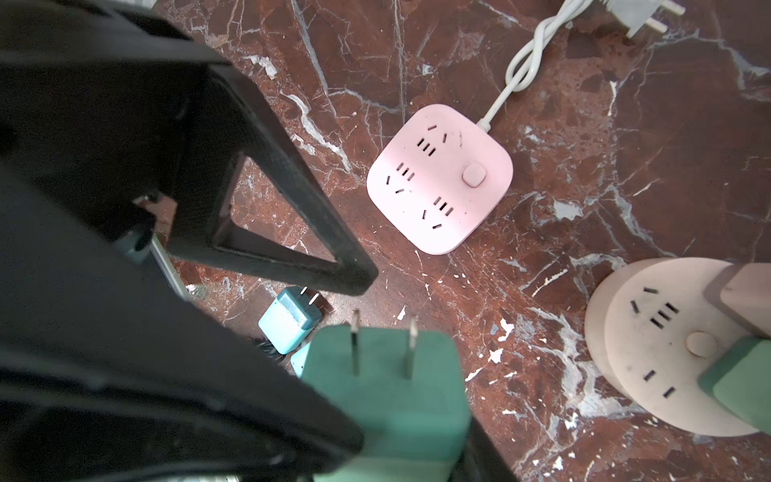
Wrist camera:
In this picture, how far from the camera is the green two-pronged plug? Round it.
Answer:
The green two-pronged plug sits about 6 cm away.
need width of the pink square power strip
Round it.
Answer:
Close to 10 cm.
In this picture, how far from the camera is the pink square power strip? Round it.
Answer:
22 cm or so.
